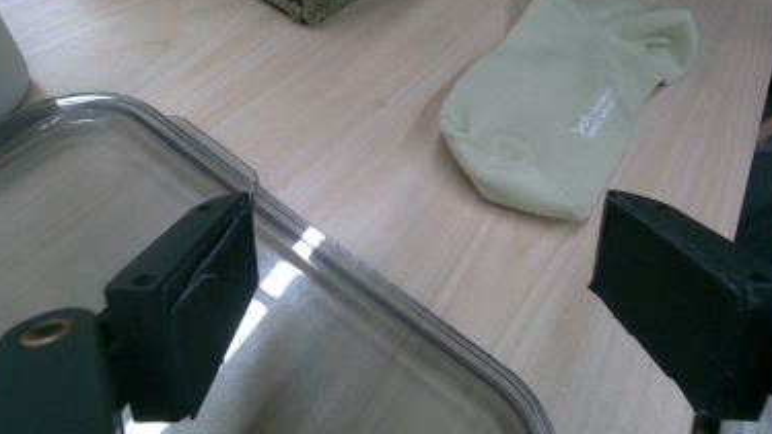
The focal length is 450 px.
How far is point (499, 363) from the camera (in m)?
0.137
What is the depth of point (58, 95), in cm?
16.4
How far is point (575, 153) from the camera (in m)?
0.191
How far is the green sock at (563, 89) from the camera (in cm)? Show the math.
True size ≈ 7.6 cm
Edge pixels: (498, 45), (631, 135)
Size in pixels = √((631 − 498)² + (135 − 45)²) = 161 px
Distance from the camera = focal length × true size ÷ size in pixels = 450 × 7.6 ÷ 161 = 21.2 cm
